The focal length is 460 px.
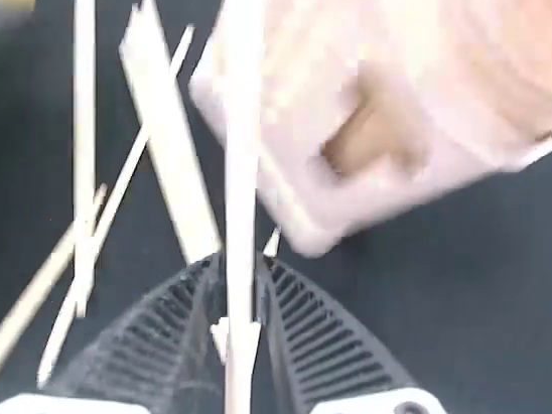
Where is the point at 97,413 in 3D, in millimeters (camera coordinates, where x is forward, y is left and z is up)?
(74, 29, -33)

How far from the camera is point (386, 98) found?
18.0 cm

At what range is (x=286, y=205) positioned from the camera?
286 mm

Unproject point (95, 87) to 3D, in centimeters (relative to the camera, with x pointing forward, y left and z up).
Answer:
(26.7, 10.6, 7.0)

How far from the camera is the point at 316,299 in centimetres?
10.9

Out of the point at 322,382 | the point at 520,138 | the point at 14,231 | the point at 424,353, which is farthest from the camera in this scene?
the point at 424,353

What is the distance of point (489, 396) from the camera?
0.30 metres

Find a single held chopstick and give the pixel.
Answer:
(242, 134)

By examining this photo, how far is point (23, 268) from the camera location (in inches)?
9.27

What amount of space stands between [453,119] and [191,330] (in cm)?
12.1

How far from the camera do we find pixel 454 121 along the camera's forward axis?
0.543 ft

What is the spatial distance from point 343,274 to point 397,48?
0.16 meters

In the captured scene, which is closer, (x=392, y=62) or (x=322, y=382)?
(x=322, y=382)

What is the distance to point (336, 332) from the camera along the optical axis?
0.10 metres

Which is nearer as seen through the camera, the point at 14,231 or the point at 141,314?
the point at 141,314

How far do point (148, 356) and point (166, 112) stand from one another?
0.21 meters

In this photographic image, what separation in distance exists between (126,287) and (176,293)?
0.15 metres

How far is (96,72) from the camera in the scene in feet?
0.88
